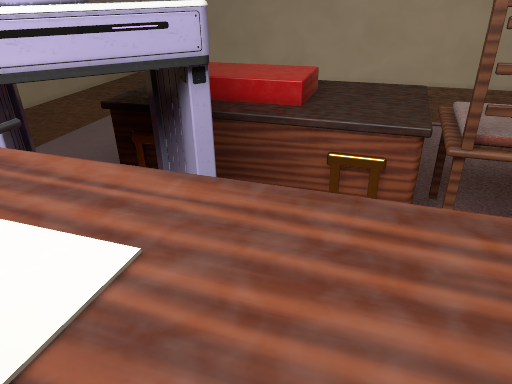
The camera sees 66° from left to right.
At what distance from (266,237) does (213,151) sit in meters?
0.808

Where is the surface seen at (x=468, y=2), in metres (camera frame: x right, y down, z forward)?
(2.016, -1.798, 3.771)

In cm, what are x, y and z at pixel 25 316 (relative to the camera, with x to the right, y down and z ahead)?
(-16.9, 9.1, 29.1)

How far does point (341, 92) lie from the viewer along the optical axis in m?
1.973

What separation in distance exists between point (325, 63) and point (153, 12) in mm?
3822

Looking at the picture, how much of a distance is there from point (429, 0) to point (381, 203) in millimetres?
4202

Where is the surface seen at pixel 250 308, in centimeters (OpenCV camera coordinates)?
(-0.4, 8.8, 30.1)

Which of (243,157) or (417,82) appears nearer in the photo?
(243,157)

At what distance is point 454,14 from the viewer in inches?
151.58

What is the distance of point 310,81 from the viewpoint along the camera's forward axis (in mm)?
1864

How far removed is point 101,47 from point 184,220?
65.3 centimetres

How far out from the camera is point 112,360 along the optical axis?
0.858ft

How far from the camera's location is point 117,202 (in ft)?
1.492

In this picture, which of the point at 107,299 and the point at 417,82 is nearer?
the point at 107,299

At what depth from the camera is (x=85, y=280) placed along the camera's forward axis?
326 mm

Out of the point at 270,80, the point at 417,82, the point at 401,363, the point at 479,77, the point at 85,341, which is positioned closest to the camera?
the point at 401,363

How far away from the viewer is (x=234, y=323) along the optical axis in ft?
0.946

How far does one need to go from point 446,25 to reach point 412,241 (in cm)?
428.1

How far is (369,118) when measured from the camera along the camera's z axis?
1584 mm

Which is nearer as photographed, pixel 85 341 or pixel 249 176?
pixel 85 341

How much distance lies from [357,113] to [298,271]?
142.0cm

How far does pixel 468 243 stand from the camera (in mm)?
371

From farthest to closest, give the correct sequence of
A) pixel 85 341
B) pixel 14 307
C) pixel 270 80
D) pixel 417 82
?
pixel 417 82 > pixel 270 80 > pixel 14 307 > pixel 85 341
